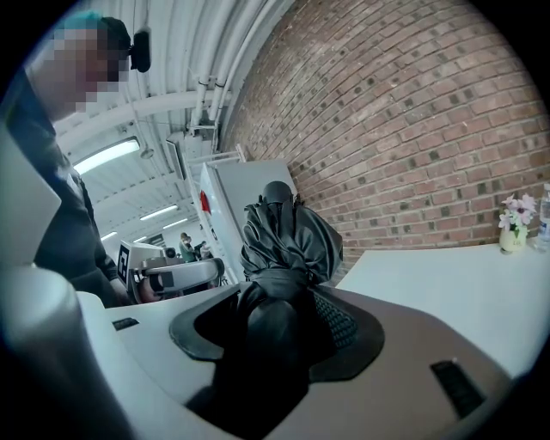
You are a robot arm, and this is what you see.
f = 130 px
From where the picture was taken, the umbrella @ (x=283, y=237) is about 10 cm away.
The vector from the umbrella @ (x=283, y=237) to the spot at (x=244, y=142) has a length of 162 cm.
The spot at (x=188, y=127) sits 154 cm from the camera.
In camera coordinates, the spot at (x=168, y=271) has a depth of 13 cm.
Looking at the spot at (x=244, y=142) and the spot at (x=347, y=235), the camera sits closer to the spot at (x=347, y=235).
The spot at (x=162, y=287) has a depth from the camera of 12 cm.
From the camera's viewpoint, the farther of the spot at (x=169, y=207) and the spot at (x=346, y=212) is the spot at (x=169, y=207).
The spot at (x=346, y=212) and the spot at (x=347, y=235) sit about 16 cm from each other.
